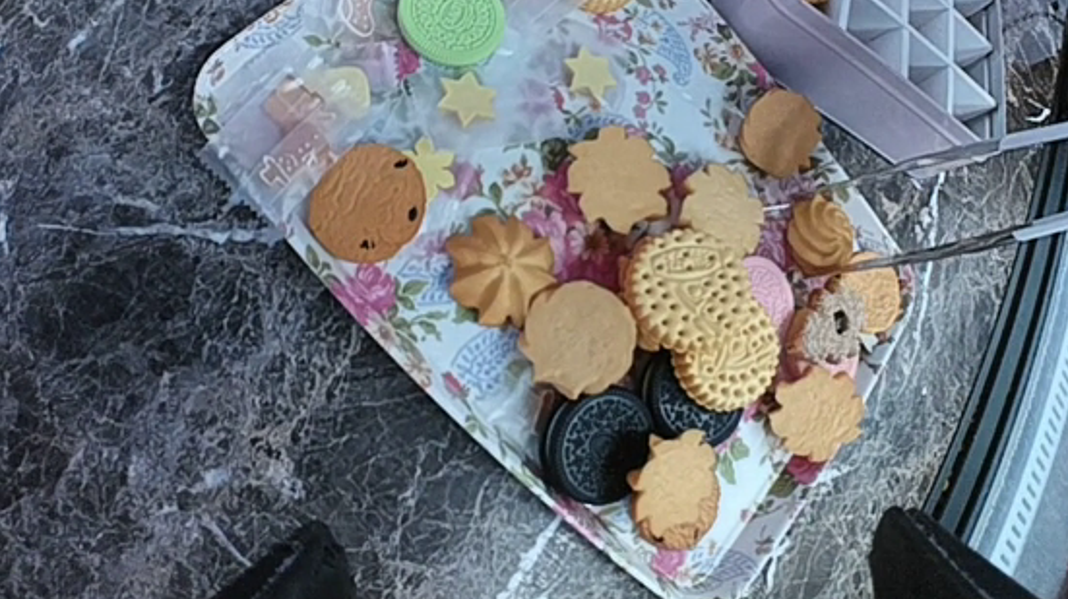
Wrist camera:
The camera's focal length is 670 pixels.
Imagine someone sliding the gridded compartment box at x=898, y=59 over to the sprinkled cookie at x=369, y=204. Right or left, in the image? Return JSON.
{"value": "left"}
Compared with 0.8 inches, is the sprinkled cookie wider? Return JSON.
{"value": true}
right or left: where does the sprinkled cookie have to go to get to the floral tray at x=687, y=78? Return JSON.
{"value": "right"}
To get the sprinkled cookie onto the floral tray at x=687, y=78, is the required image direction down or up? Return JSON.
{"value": "up"}
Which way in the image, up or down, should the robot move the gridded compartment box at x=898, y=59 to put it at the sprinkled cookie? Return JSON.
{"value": "down"}
